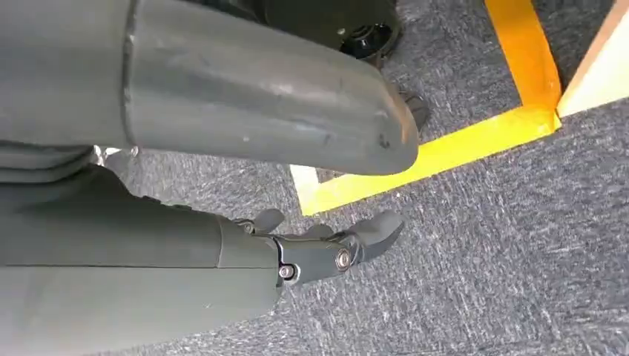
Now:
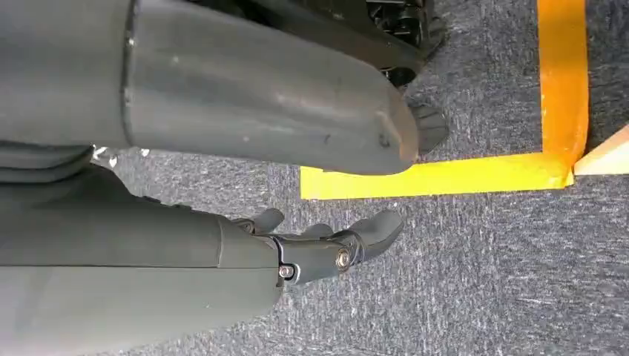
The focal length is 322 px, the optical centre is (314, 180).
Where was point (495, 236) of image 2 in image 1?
[504, 197]
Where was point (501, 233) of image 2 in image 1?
[509, 193]
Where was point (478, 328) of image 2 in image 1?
[517, 295]
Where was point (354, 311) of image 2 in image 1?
[386, 315]
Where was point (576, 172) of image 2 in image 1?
[560, 114]
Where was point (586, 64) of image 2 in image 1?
[536, 18]
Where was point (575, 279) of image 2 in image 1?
[594, 216]
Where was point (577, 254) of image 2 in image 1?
[588, 191]
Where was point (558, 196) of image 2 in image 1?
[551, 142]
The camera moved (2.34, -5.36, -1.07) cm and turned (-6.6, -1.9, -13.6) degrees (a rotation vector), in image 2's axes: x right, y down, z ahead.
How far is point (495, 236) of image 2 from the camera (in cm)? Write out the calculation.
Same point in image 1: (504, 197)
Lens distortion: small
With the camera's turn undone = (504, 197) rotated by (6.6, 1.9, 13.6) degrees = (512, 206)
Shift in y = 206 - 236 = -30 px
Pixels from centre = 206 - 180 = 26 px
Depth = (focal length * move down - pixels from centre * move ahead) / shift = (322 * (-5.36) - 26 * (-1.07)) / (-30) = (-1725.92 - (-27.82)) / (-30) = -1698.1 / (-30) = 56.6 cm
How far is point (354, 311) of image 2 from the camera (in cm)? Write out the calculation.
Same point in image 1: (386, 315)
Lens distortion: small
With the camera's turn undone = (386, 315) rotated by (6.6, 1.9, 13.6) degrees = (366, 288)
Shift in y = 288 - 311 = -23 px
Pixels from centre = 288 - 180 = 108 px
Depth = (focal length * move down - pixels from centre * move ahead) / shift = (322 * (-5.36) - 108 * (-1.07)) / (-23) = (-1725.92 - (-115.56)) / (-23) = -1610.36 / (-23) = 70.0 cm
